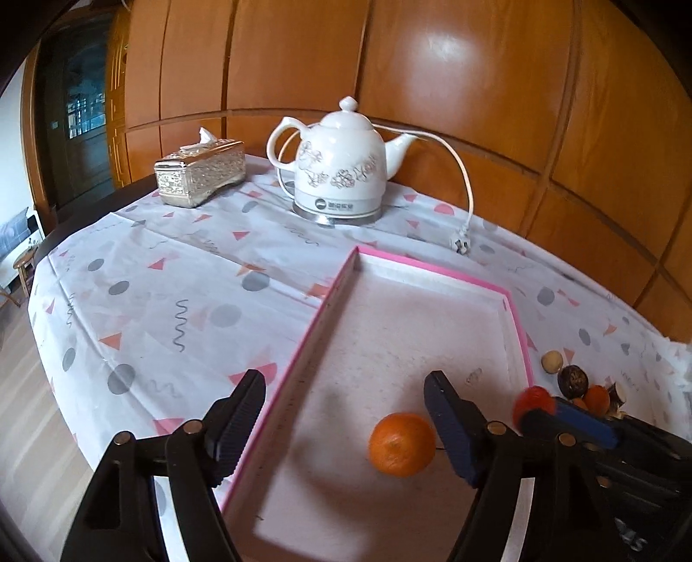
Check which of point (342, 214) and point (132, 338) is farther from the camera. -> Point (342, 214).
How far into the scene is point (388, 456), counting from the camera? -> ~128 mm.
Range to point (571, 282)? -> ~375 mm.
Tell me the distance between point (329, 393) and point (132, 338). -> ~190 mm.
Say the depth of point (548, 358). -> ~218 mm.
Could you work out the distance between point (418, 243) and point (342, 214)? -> ~122 mm.
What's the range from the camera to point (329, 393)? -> ~184 mm.
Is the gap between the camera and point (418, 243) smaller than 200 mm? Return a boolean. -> False
